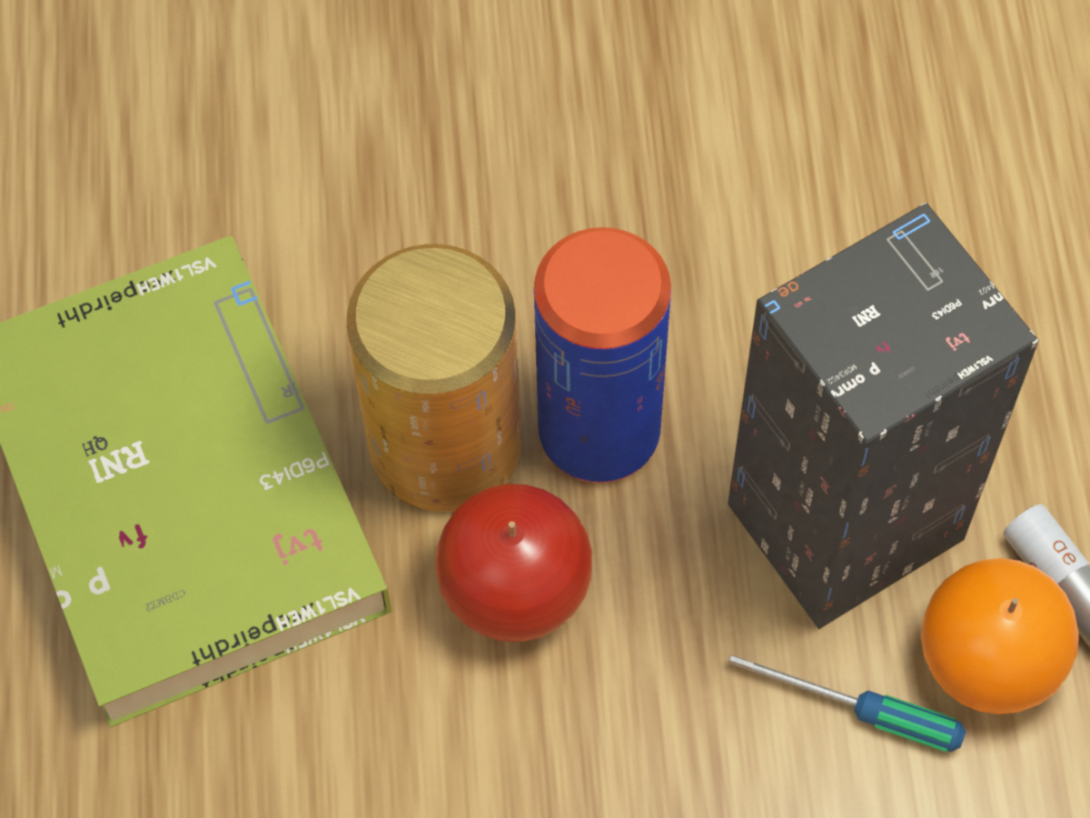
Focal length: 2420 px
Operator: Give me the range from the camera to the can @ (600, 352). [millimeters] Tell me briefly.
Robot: Roughly 926 millimetres from the viewpoint.
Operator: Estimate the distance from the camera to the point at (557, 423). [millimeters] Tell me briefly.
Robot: Around 1000 millimetres.
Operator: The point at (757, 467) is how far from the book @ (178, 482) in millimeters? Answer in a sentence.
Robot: They're about 242 millimetres apart.
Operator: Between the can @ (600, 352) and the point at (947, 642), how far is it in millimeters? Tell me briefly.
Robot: Around 182 millimetres.
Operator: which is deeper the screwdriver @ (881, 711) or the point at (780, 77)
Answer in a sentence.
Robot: It would be the point at (780, 77).
